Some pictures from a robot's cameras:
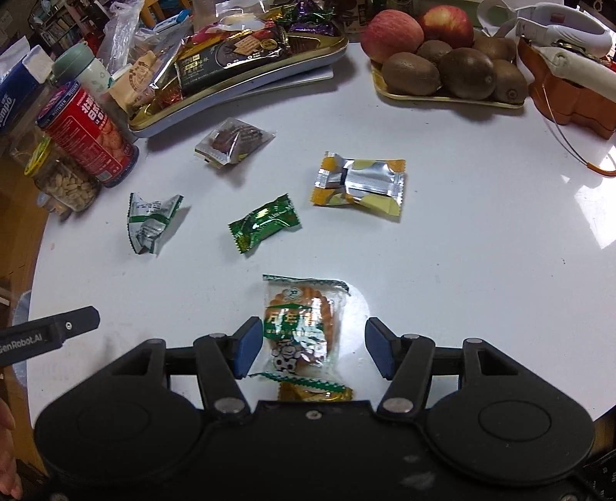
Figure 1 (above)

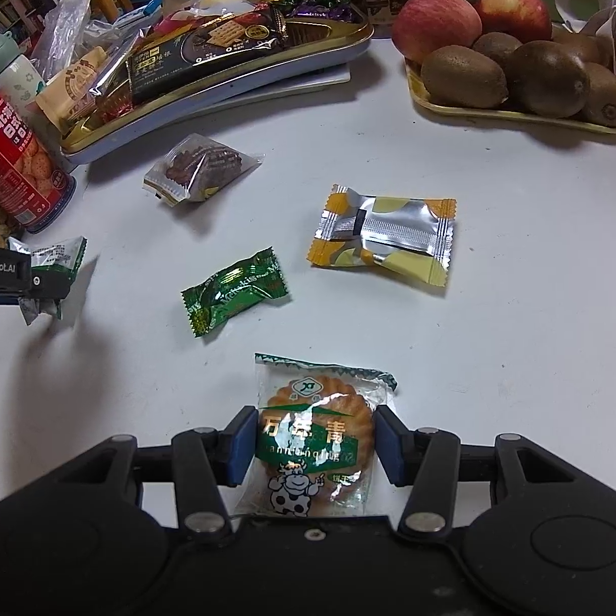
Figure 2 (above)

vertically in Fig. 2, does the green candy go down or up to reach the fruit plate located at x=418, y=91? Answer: up
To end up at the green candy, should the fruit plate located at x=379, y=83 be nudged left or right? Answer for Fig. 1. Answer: left
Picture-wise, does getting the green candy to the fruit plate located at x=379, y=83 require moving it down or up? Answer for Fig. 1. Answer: up
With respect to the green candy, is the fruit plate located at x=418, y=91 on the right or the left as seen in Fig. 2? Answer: right
